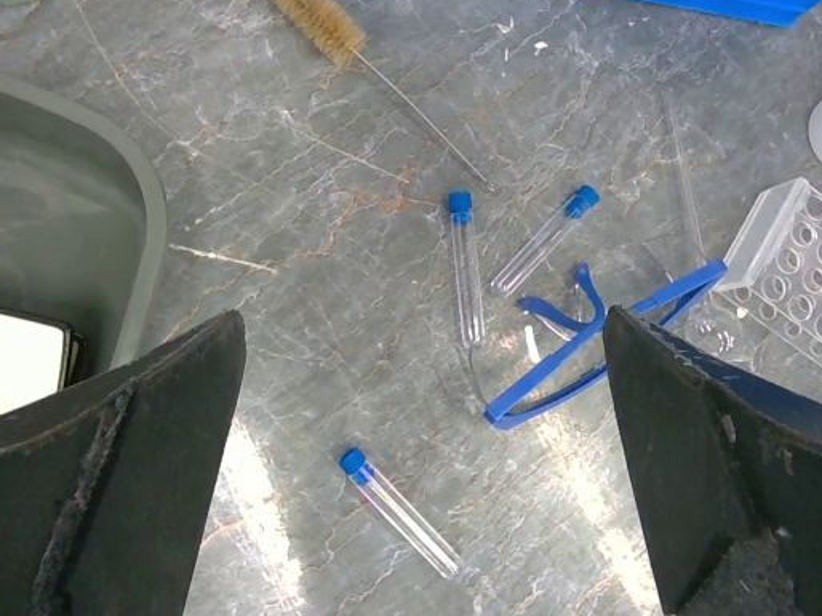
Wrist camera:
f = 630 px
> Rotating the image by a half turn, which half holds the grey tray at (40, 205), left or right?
right
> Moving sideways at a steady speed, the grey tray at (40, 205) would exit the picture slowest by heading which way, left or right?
right
